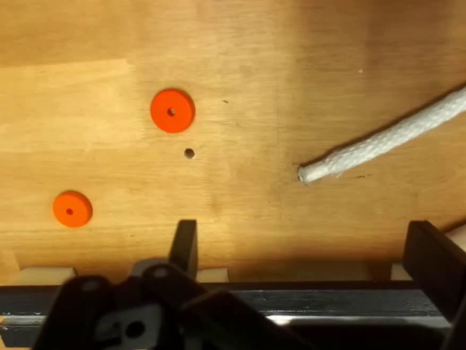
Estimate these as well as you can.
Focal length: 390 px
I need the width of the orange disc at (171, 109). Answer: 38 millimetres wide.
